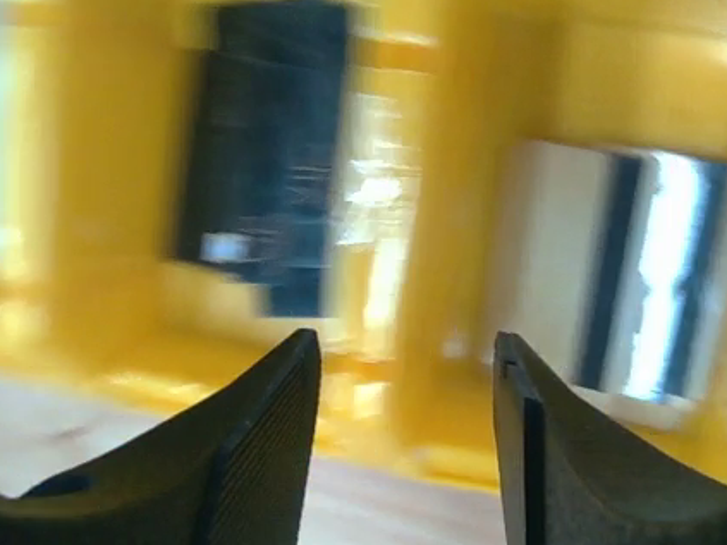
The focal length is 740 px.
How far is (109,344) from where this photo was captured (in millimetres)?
284

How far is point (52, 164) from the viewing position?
0.245 meters

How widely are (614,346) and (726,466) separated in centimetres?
5.5

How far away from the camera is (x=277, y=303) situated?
30.2 centimetres

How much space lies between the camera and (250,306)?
309 millimetres

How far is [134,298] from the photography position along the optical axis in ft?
0.959

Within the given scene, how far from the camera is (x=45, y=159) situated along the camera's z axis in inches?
9.62

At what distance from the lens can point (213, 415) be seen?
0.102m

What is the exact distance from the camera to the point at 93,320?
0.276m

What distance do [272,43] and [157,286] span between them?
0.106 m

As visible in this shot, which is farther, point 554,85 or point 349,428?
point 554,85

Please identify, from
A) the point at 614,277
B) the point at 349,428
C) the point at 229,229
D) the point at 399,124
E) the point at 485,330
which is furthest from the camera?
the point at 229,229

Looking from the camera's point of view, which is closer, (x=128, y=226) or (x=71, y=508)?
(x=71, y=508)

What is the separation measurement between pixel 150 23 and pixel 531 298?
0.550 feet

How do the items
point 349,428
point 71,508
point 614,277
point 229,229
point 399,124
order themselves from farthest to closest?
point 229,229 > point 614,277 > point 349,428 > point 399,124 > point 71,508

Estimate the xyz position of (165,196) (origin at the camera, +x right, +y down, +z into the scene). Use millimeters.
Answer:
(-76, -30, 297)

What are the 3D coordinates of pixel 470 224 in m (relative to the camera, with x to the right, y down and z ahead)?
(0.036, -0.016, 0.247)

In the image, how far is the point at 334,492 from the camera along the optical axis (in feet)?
1.056

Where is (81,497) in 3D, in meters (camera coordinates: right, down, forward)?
(-0.026, 0.021, 0.071)

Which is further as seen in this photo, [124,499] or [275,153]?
[275,153]

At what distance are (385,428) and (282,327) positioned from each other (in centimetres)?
9.4

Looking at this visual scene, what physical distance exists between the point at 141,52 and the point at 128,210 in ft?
0.187

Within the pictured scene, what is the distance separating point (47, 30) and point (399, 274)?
0.437 feet
